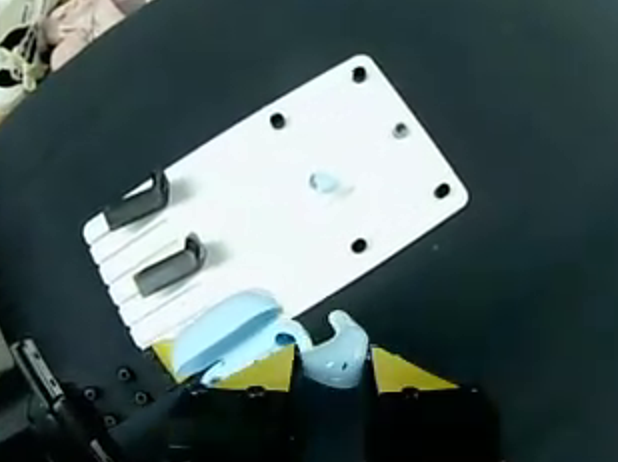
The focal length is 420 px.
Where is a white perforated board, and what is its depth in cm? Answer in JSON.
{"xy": [279, 237], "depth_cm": 32.8}
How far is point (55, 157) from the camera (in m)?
0.350
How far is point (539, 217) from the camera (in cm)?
34.0
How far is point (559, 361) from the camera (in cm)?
31.4
